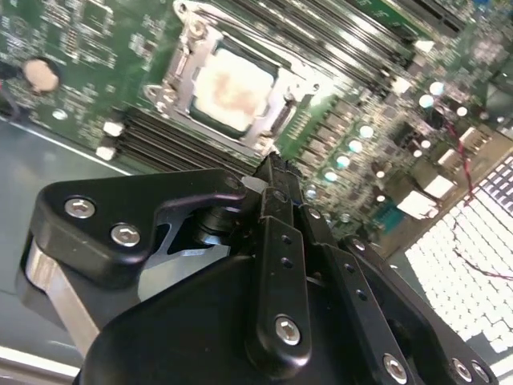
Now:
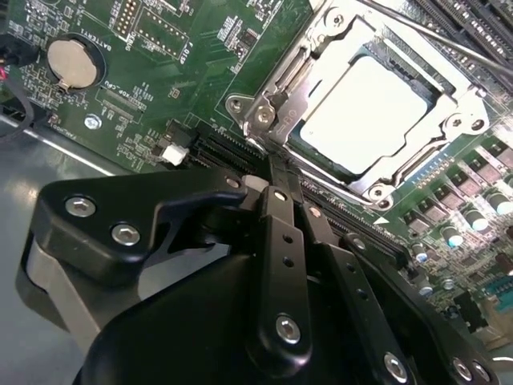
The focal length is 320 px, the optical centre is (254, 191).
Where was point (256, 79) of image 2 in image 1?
[160, 73]
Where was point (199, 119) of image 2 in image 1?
[129, 105]
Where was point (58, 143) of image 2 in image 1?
[38, 131]
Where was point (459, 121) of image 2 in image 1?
[299, 85]
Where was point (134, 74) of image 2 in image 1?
[81, 78]
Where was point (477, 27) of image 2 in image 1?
[290, 22]
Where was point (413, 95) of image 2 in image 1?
[261, 71]
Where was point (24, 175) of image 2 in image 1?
[14, 151]
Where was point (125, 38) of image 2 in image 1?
[72, 55]
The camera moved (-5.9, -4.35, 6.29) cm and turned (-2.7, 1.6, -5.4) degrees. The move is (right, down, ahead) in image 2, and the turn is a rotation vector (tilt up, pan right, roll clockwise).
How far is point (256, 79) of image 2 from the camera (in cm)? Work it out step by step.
In image 1: (160, 73)
Lens distortion: small
With the camera's turn undone = (160, 73) rotated by (2.7, -1.6, 5.4) degrees = (161, 45)
Disparity in x = 161 − 256 = -95 px
Pixels from centre = 161 − 254 = -93 px
Depth = (focal length × move right − pixels from centre × move ahead) / disparity = (320 × (-5.9) − (-93) × 6.29) / (-95) = (-1888 − (-584.97)) / (-95) = -1303.03 / (-95) = 13.7 cm
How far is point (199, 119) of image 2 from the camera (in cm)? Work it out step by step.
In image 1: (129, 105)
Lens distortion: small
With the camera's turn undone = (129, 105) rotated by (2.7, -1.6, 5.4) degrees = (126, 75)
Disparity in x = 126 − 199 = -73 px
Pixels from centre = 126 − 254 = -128 px
Depth = (focal length × move right − pixels from centre × move ahead) / disparity = (320 × (-5.9) − (-128) × 6.29) / (-73) = (-1888 − (-805.12)) / (-73) = -1082.88 / (-73) = 14.8 cm
